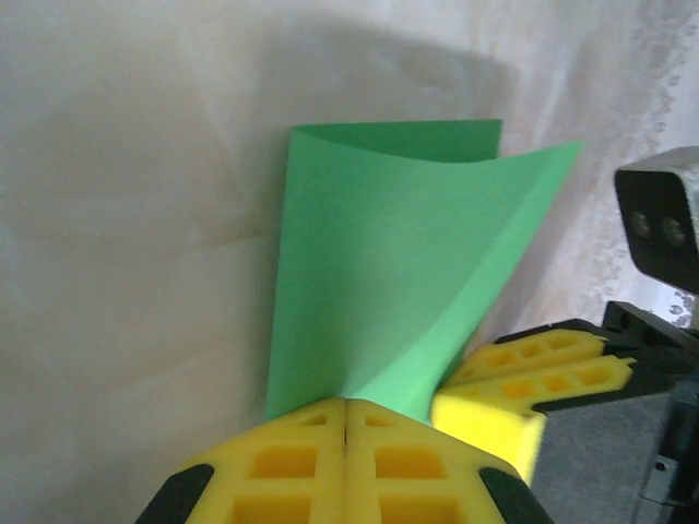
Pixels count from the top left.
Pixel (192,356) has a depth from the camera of 7.3 cm.
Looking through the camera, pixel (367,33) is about 8.2 cm away.
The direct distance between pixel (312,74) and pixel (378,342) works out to 6.3 cm.
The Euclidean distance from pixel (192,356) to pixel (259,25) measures 5.4 cm.
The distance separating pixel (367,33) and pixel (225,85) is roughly 3.4 cm.
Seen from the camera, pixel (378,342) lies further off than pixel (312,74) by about 3.2 cm.
